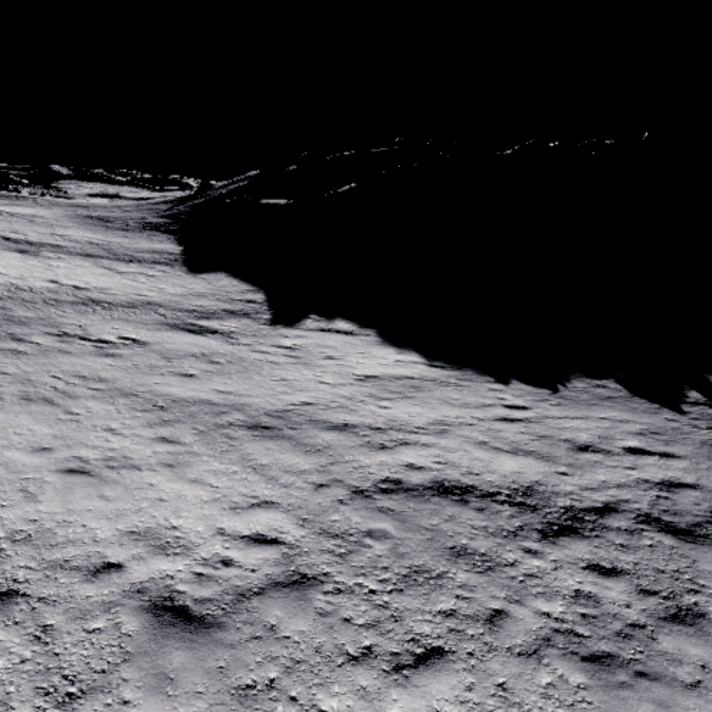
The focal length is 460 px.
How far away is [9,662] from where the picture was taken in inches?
196

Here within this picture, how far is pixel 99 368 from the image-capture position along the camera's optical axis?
13962mm

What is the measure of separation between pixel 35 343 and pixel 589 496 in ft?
55.8

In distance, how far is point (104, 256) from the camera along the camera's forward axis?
34.1m

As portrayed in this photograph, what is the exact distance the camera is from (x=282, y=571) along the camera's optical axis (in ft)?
23.0

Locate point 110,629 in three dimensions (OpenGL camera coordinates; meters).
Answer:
(-3.19, -3.55, -5.59)

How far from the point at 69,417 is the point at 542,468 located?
447 inches

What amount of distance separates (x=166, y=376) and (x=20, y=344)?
5244 millimetres

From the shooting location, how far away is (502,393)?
15170 millimetres

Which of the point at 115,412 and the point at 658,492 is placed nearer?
the point at 658,492

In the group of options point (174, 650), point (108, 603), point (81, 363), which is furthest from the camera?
point (81, 363)

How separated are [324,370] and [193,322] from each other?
7533 mm

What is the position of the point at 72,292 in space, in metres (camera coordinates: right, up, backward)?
(-13.92, 3.01, -22.48)

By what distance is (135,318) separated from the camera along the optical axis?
775 inches

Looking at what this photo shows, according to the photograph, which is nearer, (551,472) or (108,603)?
(108,603)

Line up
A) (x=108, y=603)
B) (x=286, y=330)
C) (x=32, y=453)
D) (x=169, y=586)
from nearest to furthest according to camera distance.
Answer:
(x=108, y=603), (x=169, y=586), (x=32, y=453), (x=286, y=330)

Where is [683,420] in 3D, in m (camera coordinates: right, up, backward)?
(9.53, -1.95, -13.58)

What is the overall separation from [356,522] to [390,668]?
9.59 ft

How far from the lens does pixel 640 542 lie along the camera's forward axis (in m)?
8.45

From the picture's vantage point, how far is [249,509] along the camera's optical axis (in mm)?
8421

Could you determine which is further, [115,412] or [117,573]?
[115,412]

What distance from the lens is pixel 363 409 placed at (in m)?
13.2

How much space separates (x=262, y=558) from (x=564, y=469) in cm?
744
